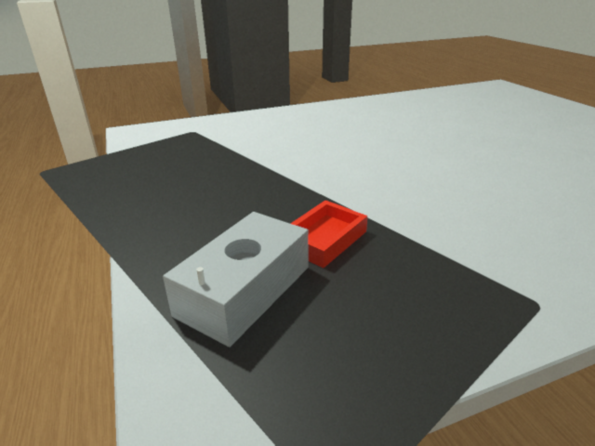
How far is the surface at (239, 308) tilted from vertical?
~0 deg
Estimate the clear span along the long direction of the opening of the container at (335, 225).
~3.1 inches
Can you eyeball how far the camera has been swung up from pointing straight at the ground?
~58 deg
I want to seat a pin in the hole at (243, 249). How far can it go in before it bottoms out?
~0.7 inches
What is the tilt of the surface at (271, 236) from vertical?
~90 deg
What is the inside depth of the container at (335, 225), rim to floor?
~0.6 inches
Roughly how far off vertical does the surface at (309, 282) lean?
~90 deg
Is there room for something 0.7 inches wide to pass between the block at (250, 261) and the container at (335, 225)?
No
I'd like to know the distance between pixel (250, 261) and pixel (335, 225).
~6.5 inches
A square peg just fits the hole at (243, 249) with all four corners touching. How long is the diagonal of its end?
~1.4 inches
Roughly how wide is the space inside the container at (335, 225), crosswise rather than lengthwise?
~1.9 inches
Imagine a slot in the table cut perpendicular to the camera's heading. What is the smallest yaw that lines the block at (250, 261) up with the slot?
~58 deg
